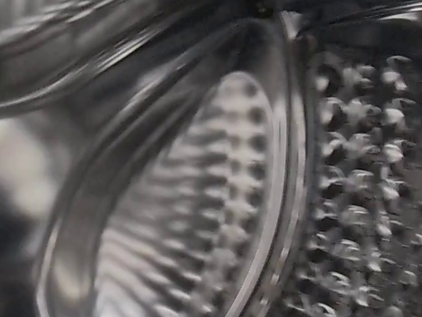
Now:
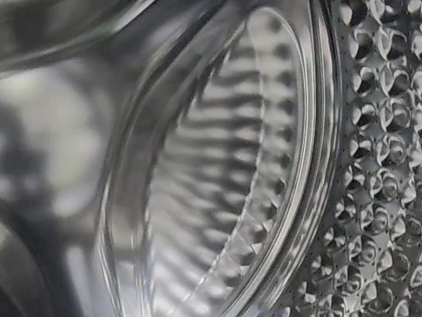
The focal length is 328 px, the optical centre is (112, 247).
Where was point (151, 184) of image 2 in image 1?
[105, 240]
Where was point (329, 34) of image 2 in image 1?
[303, 102]
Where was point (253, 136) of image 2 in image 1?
[219, 197]
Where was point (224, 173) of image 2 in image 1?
[188, 232]
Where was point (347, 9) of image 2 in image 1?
[322, 79]
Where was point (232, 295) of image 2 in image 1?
out of view
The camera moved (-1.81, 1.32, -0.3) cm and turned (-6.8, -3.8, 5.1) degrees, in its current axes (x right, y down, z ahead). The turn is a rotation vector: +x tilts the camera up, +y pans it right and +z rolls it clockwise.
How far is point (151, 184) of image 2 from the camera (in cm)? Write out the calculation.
In image 1: (105, 240)
Lens distortion: small
Corrected for the turn = (105, 240) rotated by (6.8, 3.8, -5.1) degrees = (124, 200)
Shift in x = 124 - 151 = -27 px
Pixels from centre = 124 - 112 = 12 px
Depth = (focal length · move right - pixels from centre · move ahead) / shift = (328 · (-1.81) - 12 · (-0.3)) / (-27) = (-593.68 - (-3.6)) / (-27) = -590.08 / (-27) = 21.9 cm
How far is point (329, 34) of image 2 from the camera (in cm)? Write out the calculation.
In image 1: (303, 102)
Lens distortion: too large to triangulate
Depth by eye ≈ 20.6 cm
